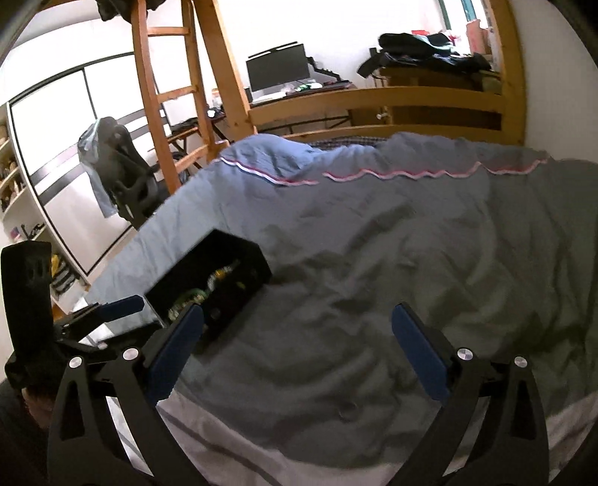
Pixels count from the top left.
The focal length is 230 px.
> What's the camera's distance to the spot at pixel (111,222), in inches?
roughly 67 inches
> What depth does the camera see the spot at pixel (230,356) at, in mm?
roughly 262 millimeters
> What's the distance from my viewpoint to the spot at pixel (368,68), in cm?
roughly 77 centimeters
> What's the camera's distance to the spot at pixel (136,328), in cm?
roughly 12 centimeters
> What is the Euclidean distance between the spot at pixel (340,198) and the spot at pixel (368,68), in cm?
roughly 78 centimeters
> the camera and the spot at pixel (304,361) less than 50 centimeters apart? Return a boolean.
true
